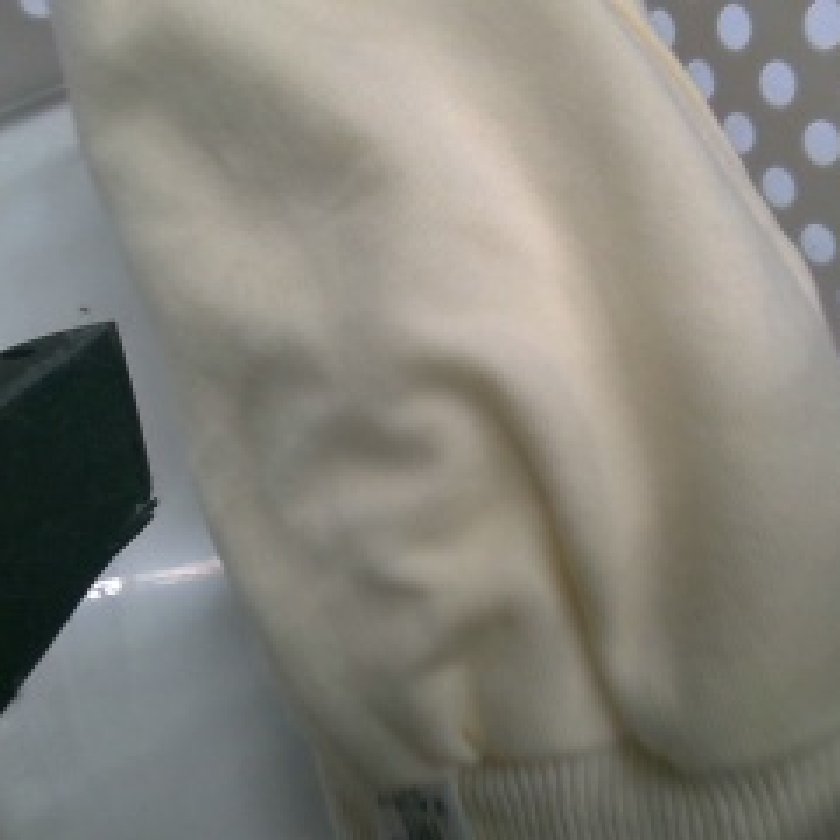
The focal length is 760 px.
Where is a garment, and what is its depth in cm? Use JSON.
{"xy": [505, 435], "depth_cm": 9.1}
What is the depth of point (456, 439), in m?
0.092
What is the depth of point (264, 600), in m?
0.109
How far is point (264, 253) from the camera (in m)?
0.104
